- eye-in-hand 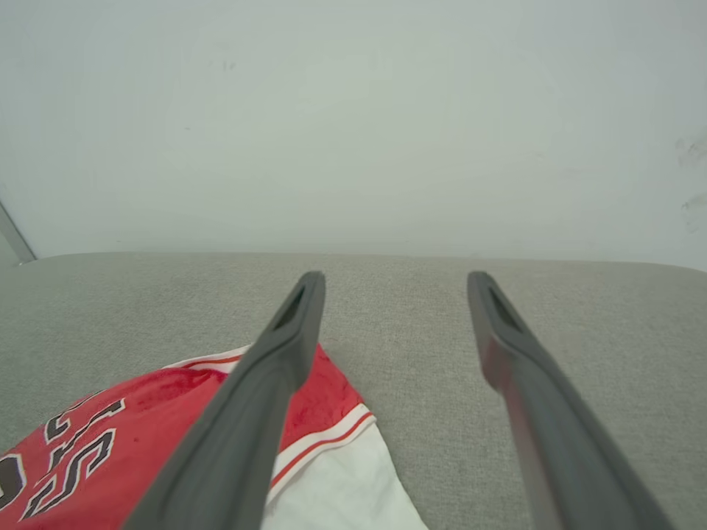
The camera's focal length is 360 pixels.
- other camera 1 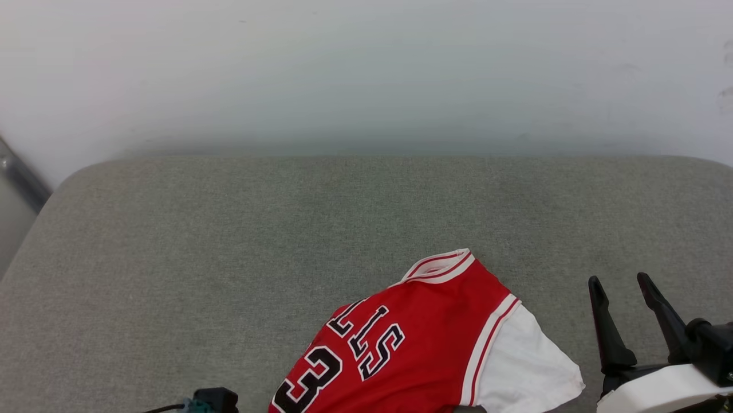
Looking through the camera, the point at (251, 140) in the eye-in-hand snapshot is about 64.1 centimetres away.
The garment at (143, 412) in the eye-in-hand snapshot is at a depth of 25.4 centimetres.
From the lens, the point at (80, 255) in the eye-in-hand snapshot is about 66.0 centimetres away.
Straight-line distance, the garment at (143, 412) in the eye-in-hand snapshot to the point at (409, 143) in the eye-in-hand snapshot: 49.8 centimetres.
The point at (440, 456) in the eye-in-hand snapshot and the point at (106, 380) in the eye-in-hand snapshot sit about 30.7 centimetres from each other.
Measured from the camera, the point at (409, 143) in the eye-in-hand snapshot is 57.8 centimetres away.
